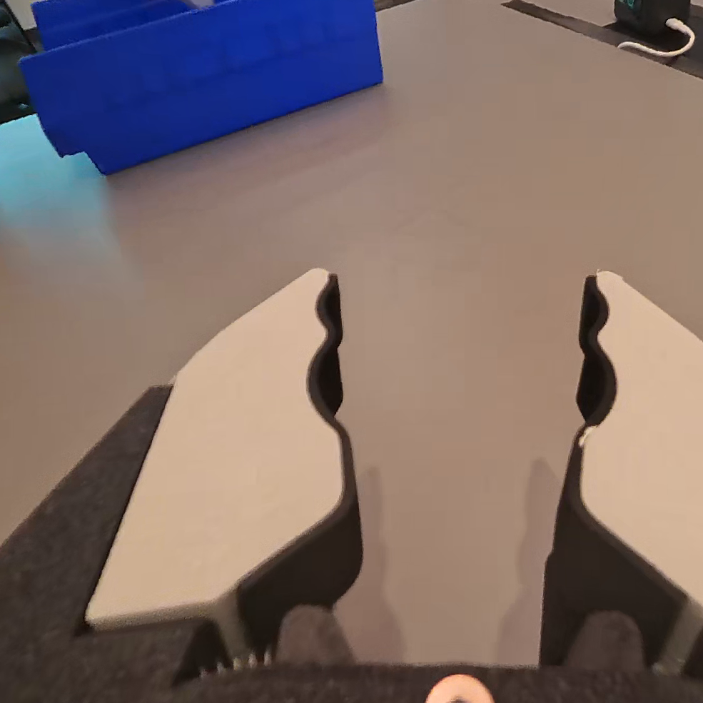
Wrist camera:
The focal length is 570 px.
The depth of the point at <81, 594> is 2.8 inches.
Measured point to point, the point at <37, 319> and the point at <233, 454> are 14.2 inches apart.
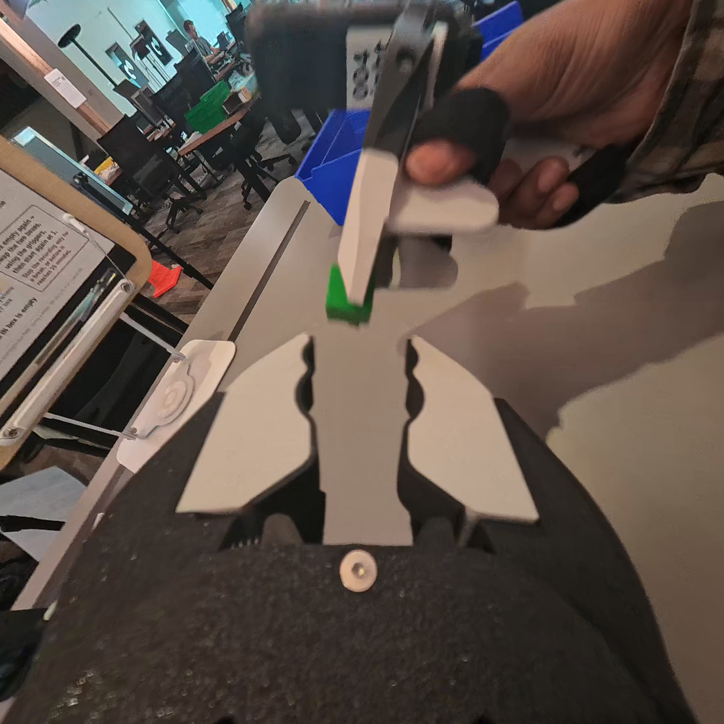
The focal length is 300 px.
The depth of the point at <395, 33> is 4.6 inches.
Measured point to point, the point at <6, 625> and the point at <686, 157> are 27.6 inches apart.
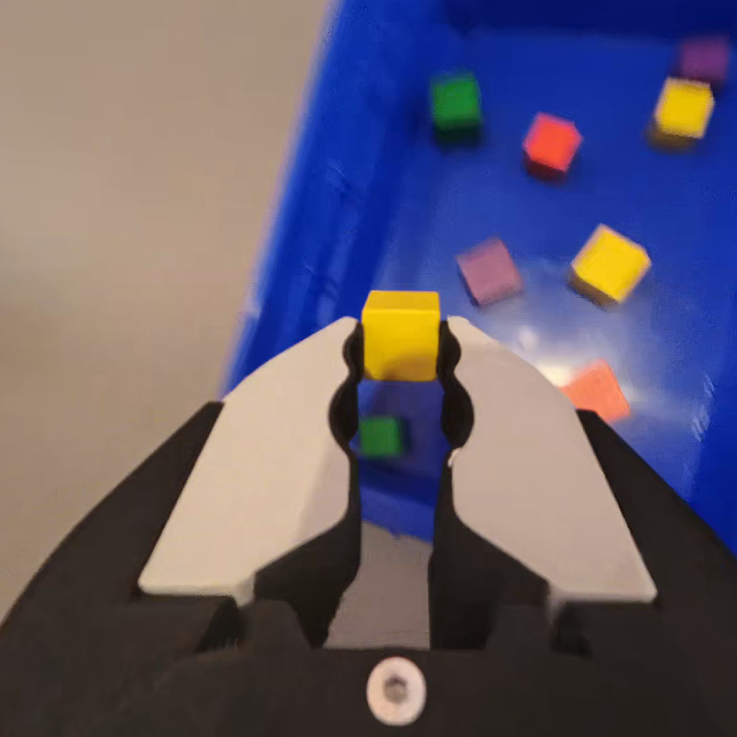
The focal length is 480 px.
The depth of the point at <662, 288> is 9.3 inches.
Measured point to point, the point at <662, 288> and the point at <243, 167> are 10.3 inches apart.
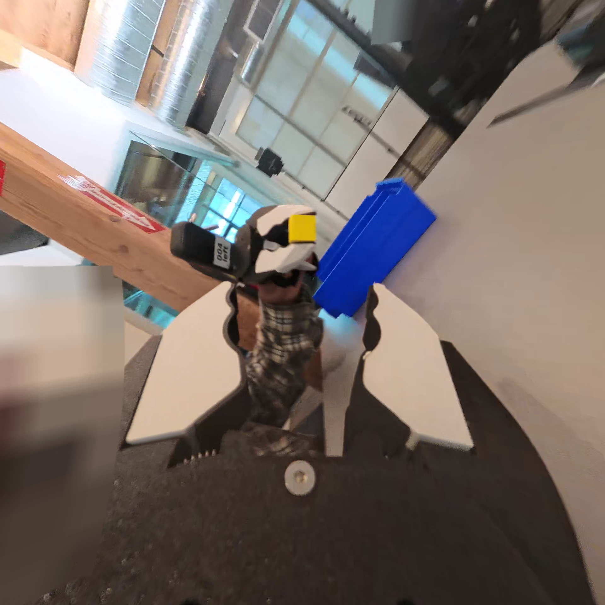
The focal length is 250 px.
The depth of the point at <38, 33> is 76.2 inches.
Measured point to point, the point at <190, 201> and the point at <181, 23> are 88.2 inches apart.
